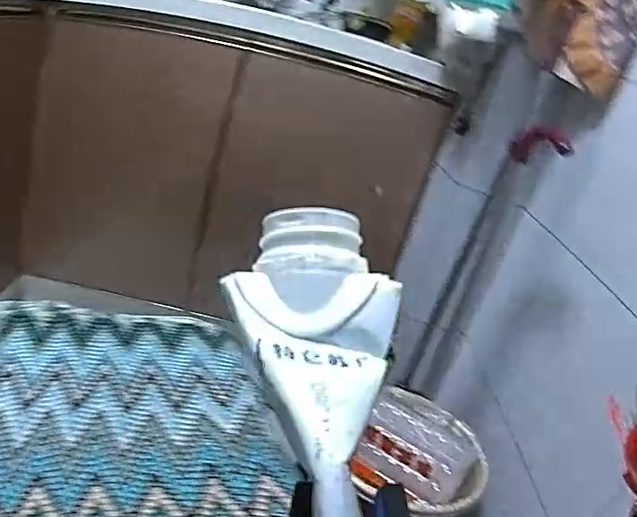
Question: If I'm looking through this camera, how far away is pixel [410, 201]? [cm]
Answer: 120.4

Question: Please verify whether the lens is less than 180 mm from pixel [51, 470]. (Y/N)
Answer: N

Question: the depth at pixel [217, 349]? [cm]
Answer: 52.6

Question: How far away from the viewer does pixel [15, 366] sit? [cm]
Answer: 41.9

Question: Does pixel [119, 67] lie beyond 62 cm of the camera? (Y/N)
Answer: Y

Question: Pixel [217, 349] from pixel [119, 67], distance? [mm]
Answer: 817

